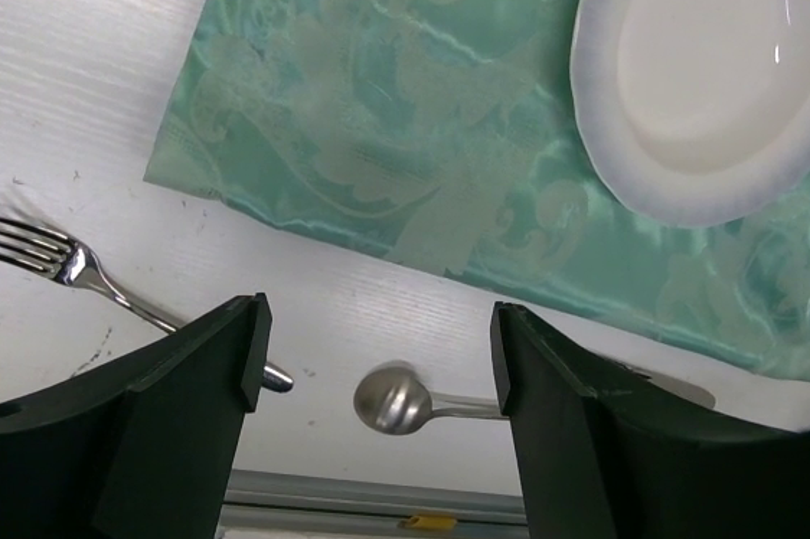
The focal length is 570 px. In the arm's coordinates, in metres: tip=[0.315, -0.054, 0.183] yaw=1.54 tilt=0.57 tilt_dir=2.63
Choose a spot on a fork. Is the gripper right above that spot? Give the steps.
Fork: pixel (39, 250)
Spot straight below the gripper: (298, 169)
Offset right in the picture ≈ -0.131 m
Offset up in the picture ≈ -0.035 m
Picture right, in the arm's axes = (cos(yaw), sin(yaw)) = (cos(1.54), sin(1.54)) = (0.031, 1.000)
Picture up, in the arm's axes = (-sin(yaw), cos(yaw)) = (-1.000, 0.031)
Move = offset right × picture right + offset up × picture up = -0.131 × (0.031, 1.000) + (-0.035) × (-1.000, 0.031) = (0.031, -0.132) m
New position = tip + move = (0.315, -0.054) + (0.031, -0.132) = (0.346, -0.186) m
Distance to move = √(0.031² + (-0.132)²) = 0.136 m
Lined up (within 0.02 m)? 0.136 ≥ 0.02, so no
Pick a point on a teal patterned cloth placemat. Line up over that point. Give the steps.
Teal patterned cloth placemat: pixel (372, 100)
Spot straight below the gripper: (298, 169)
Offset right in the picture ≈ 0.040 m
Offset up in the picture ≈ 0.034 m
Picture right, in the arm's axes = (cos(yaw), sin(yaw)) = (cos(1.54), sin(1.54)) = (0.031, 1.000)
Picture up, in the arm's axes = (-sin(yaw), cos(yaw)) = (-1.000, 0.031)
Move = offset right × picture right + offset up × picture up = 0.040 × (0.031, 1.000) + 0.034 × (-1.000, 0.031) = (-0.033, 0.041) m
New position = tip + move = (0.315, -0.054) + (-0.033, 0.041) = (0.282, -0.013) m
Distance to move = √((-0.033)² + 0.041²) = 0.053 m
Already lined up (within 0.02 m)? 0.053 ≥ 0.02, so no
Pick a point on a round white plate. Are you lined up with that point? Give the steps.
Round white plate: pixel (718, 41)
Spot straight below the gripper: (298, 169)
Offset right in the picture ≈ 0.246 m
Offset up in the picture ≈ 0.065 m
Picture right, in the arm's axes = (cos(yaw), sin(yaw)) = (cos(1.54), sin(1.54)) = (0.031, 1.000)
Picture up, in the arm's axes = (-sin(yaw), cos(yaw)) = (-1.000, 0.031)
Move = offset right × picture right + offset up × picture up = 0.246 × (0.031, 1.000) + 0.065 × (-1.000, 0.031) = (-0.057, 0.248) m
New position = tip + move = (0.315, -0.054) + (-0.057, 0.248) = (0.258, 0.194) m
Distance to move = √((-0.057)² + 0.248²) = 0.254 m
Lined up (within 0.02 m)? 0.254 ≥ 0.02, so no
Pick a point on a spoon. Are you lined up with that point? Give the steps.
Spoon: pixel (394, 402)
Spot straight below the gripper: (298, 169)
Offset right in the picture ≈ 0.054 m
Offset up in the picture ≈ -0.162 m
Picture right, in the arm's axes = (cos(yaw), sin(yaw)) = (cos(1.54), sin(1.54)) = (0.031, 1.000)
Picture up, in the arm's axes = (-sin(yaw), cos(yaw)) = (-1.000, 0.031)
Move = offset right × picture right + offset up × picture up = 0.054 × (0.031, 1.000) + (-0.162) × (-1.000, 0.031) = (0.164, 0.049) m
New position = tip + move = (0.315, -0.054) + (0.164, 0.049) = (0.479, -0.005) m
Distance to move = √(0.164² + 0.049²) = 0.171 m
Lined up (within 0.02 m)? 0.171 ≥ 0.02, so no
